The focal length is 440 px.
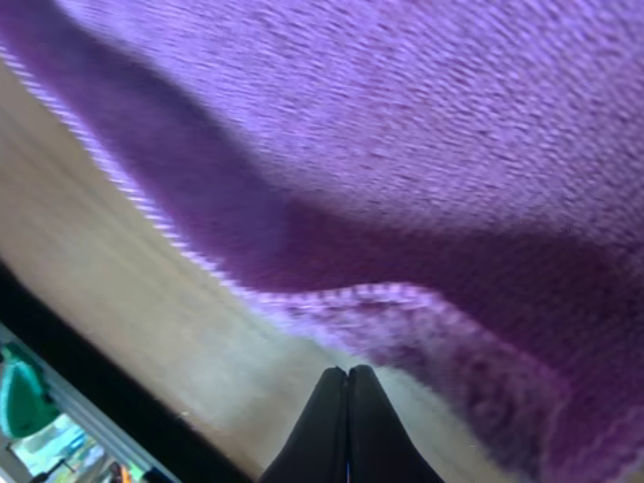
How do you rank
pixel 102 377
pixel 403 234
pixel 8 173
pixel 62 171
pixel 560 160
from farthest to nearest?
pixel 102 377 → pixel 8 173 → pixel 62 171 → pixel 403 234 → pixel 560 160

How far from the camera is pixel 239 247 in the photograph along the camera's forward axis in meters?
0.102

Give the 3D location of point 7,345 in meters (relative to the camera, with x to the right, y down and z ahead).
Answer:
(-0.168, 0.056, 0.239)

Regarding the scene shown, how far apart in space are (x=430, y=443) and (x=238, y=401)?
8.1 centimetres

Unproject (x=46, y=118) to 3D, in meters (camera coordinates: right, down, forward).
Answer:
(-0.085, -0.038, 0.137)

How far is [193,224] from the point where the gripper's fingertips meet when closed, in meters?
0.052

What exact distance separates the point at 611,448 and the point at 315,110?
7.7 cm

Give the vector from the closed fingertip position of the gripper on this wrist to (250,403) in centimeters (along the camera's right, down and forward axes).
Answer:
(-3.1, 2.6, 6.9)

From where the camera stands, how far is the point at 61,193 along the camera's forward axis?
15.8 centimetres

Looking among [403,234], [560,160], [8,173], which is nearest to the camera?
[560,160]

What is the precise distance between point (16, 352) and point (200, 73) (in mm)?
219

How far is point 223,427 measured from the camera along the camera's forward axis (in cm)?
19.1

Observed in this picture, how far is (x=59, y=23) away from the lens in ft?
0.335

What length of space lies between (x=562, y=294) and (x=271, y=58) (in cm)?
6.6

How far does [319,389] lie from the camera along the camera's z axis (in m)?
0.080

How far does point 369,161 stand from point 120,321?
0.155m

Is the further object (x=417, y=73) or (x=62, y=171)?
(x=62, y=171)

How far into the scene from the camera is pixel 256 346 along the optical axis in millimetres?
139

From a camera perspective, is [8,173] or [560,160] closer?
[560,160]

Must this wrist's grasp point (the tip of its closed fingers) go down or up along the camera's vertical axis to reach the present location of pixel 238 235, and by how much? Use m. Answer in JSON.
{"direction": "up", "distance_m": 0.036}

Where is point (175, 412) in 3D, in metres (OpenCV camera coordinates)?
(-0.071, 0.083, 0.214)

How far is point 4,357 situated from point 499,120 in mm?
284

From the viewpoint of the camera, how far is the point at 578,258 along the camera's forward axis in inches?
2.62

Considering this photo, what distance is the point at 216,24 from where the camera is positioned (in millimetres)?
83

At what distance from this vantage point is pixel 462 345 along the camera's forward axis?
0.085 meters

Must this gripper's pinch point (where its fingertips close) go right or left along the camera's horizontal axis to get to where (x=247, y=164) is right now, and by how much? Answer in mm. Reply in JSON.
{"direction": "left", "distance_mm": 20}
